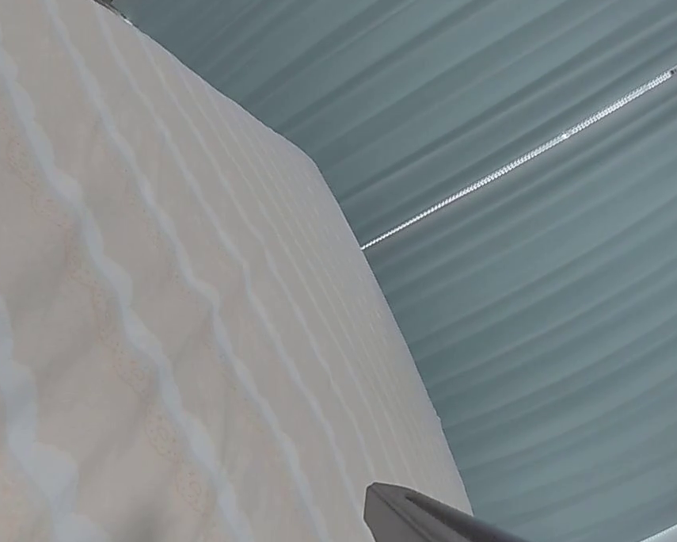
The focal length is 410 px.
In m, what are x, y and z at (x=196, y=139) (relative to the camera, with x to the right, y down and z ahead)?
(-0.131, -0.131, 0.376)

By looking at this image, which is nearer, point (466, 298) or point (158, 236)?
point (158, 236)

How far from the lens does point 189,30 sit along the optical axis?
5.519 ft

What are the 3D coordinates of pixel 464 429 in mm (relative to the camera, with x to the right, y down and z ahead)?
(512, 589, 1593)

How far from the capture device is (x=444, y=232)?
5.124ft

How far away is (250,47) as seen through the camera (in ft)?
5.338

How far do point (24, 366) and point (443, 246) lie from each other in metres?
1.545

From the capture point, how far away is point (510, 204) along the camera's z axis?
1.519 metres

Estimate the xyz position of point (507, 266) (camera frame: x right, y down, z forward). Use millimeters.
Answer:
(611, -19, 1536)

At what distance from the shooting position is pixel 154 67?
1.238ft

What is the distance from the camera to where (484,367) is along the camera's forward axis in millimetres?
1570

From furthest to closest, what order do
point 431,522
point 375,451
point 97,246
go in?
point 375,451
point 97,246
point 431,522

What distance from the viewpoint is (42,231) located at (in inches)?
5.45

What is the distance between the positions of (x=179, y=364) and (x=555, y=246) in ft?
5.168

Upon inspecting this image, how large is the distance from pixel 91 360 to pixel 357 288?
70.6cm

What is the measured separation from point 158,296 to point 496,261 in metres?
1.499

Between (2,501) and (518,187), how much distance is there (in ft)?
5.418

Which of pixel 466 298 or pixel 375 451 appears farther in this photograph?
pixel 466 298

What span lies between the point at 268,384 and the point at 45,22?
301 mm

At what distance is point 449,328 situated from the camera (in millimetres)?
1581

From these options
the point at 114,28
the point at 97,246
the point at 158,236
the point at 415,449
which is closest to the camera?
the point at 97,246

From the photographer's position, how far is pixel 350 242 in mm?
1082

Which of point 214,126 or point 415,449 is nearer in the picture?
point 214,126
